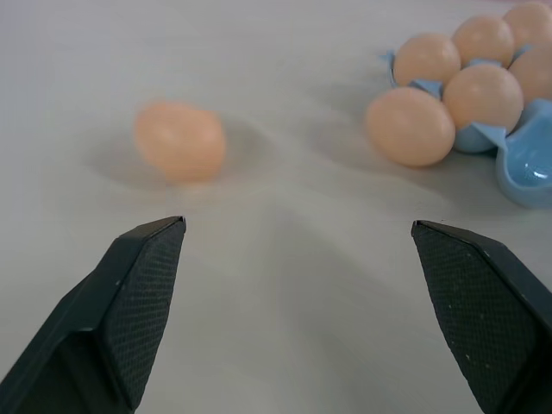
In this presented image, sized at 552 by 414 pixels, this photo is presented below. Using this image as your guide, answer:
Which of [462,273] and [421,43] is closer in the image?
[462,273]

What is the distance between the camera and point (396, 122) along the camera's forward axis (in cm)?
18.2

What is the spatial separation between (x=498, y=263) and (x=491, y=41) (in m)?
0.21

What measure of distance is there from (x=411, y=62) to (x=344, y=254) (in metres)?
0.14

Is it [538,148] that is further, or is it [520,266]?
[538,148]

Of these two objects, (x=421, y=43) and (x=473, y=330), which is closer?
(x=473, y=330)

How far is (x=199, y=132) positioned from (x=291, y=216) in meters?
0.06

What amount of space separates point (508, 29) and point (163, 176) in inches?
9.37

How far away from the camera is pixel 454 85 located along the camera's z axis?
191mm

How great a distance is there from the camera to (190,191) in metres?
0.17

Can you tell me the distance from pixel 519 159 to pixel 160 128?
0.19m

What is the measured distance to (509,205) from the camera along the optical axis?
0.592 ft

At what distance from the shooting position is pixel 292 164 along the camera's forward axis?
19.1 centimetres

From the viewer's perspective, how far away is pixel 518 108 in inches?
7.01

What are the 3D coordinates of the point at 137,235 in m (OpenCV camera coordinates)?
(-0.032, 0.006, 0.078)

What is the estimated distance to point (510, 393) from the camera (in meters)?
0.06

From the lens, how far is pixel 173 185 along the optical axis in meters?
0.17

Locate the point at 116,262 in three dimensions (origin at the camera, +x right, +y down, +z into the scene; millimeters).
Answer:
(-32, 11, 67)

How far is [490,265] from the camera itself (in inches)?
2.69

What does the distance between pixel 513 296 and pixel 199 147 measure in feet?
0.45

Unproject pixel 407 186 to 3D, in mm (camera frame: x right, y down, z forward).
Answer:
(71, -12, 184)
